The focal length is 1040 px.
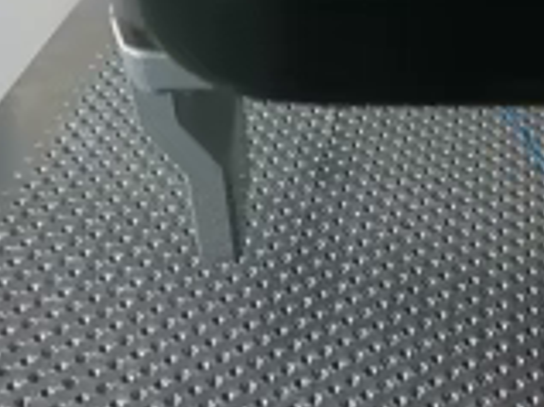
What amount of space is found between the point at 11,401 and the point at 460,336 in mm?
275

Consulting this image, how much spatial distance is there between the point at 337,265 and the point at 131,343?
0.500 ft

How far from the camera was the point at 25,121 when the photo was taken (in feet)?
2.69

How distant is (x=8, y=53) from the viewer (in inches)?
68.45

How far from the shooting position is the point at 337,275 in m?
0.70

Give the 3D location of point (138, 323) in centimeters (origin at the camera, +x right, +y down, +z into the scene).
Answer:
(-8.2, 7.4, 65.5)

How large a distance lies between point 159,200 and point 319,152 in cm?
13.9

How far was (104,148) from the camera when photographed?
2.621ft

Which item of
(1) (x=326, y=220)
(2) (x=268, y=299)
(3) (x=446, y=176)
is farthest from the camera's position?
(3) (x=446, y=176)

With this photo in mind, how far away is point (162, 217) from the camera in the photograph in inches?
29.11

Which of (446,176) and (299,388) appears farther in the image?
(446,176)

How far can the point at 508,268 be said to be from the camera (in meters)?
0.72

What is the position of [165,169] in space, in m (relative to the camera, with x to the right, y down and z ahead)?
(-0.079, -0.026, 0.784)

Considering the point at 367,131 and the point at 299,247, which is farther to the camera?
the point at 367,131

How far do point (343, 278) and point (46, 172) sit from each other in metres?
0.24

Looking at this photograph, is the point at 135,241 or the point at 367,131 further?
the point at 367,131

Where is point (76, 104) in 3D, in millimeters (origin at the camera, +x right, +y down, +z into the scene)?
(-155, -80, 845)

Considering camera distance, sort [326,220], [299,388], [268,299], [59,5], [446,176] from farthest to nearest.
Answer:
1. [59,5]
2. [446,176]
3. [326,220]
4. [268,299]
5. [299,388]

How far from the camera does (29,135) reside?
2.643 ft

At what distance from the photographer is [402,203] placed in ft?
2.53

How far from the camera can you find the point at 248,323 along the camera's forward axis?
66.1 centimetres

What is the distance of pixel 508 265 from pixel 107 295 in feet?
0.90

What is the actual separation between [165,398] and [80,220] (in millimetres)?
172
